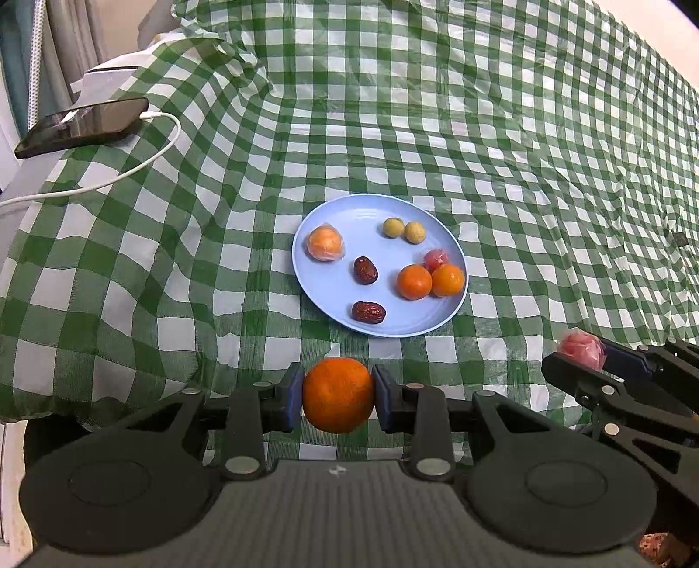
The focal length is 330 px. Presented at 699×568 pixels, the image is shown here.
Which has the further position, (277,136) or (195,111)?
(277,136)

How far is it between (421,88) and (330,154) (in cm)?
25.6

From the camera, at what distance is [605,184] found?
0.526 m

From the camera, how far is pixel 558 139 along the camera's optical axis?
1.794ft

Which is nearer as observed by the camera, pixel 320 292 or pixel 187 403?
pixel 187 403

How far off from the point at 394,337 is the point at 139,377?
23.2cm

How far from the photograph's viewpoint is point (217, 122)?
389 millimetres

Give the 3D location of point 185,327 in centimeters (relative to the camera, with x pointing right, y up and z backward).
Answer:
(-12.7, -3.0, -24.4)

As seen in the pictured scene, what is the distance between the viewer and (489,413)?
0.262 feet

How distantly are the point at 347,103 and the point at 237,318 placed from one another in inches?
18.19

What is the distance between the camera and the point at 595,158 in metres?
0.537

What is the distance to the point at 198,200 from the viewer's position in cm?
30.9

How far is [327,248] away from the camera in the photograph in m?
0.334

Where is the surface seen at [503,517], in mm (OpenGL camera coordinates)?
(28, -39, -40)

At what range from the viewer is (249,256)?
0.345 m

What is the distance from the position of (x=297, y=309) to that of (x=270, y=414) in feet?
0.738

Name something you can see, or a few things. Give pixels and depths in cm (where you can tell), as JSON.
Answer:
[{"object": "white charging cable", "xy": [132, 171]}, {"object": "light blue plate", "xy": [350, 219], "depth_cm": 39.1}, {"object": "wrapped red fruit", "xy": [436, 259], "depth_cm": 35.0}, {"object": "black phone", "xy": [83, 127], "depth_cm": 21.4}]

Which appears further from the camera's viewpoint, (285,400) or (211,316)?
(211,316)
